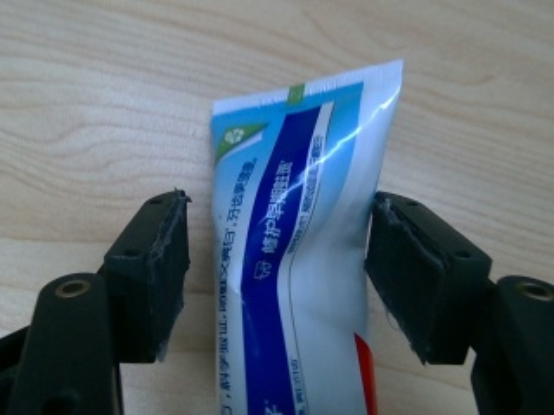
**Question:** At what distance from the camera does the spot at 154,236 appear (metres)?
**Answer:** ~0.074 m

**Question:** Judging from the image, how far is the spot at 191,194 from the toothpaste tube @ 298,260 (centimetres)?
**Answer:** ~4.6 cm

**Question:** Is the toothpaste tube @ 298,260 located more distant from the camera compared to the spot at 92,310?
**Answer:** yes

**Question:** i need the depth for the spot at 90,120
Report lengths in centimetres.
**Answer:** ~11.9 cm

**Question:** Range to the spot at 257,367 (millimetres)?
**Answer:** ~84 mm

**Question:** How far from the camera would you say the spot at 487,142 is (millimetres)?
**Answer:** ~143 mm

